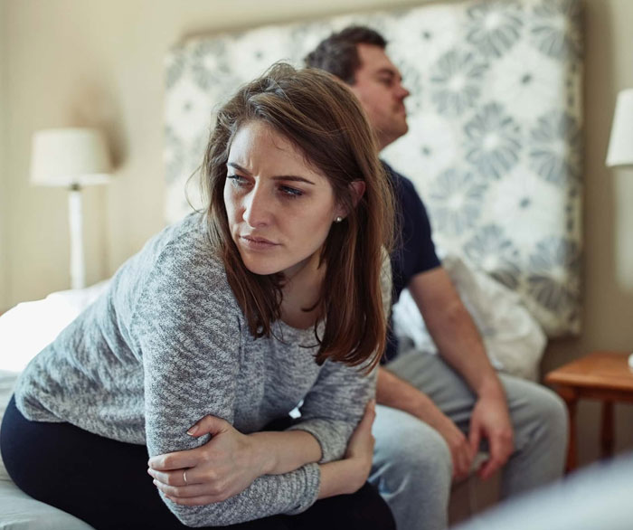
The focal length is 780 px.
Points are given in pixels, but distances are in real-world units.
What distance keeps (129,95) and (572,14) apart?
6.17 feet

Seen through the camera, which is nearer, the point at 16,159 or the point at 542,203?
the point at 542,203

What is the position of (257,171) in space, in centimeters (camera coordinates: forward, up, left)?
(95, 11, 7)

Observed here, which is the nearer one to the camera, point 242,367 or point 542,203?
point 242,367

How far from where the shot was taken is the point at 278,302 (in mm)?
1045

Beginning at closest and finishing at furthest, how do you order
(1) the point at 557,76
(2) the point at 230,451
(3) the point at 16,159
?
(2) the point at 230,451
(1) the point at 557,76
(3) the point at 16,159

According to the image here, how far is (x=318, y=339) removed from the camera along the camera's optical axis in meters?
1.07

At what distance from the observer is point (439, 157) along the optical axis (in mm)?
2516

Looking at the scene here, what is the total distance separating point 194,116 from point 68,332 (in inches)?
78.2

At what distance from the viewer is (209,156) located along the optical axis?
1.04m

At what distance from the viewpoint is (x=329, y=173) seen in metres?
0.97

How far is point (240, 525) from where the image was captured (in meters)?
1.02

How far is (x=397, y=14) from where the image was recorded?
2.55 m

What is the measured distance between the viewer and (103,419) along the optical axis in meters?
1.05

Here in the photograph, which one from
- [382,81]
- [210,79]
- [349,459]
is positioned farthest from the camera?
[210,79]

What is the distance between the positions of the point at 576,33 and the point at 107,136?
2006 millimetres

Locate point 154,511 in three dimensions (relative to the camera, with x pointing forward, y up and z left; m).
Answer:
(1.02, -0.32, 0.21)

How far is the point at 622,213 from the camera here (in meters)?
2.33

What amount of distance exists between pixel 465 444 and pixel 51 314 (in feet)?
2.90

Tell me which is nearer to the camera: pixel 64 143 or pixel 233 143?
pixel 233 143

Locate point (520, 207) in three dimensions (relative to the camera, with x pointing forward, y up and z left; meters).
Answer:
(2.39, 0.18, -0.63)

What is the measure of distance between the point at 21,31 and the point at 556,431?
303cm

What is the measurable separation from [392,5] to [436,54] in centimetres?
28
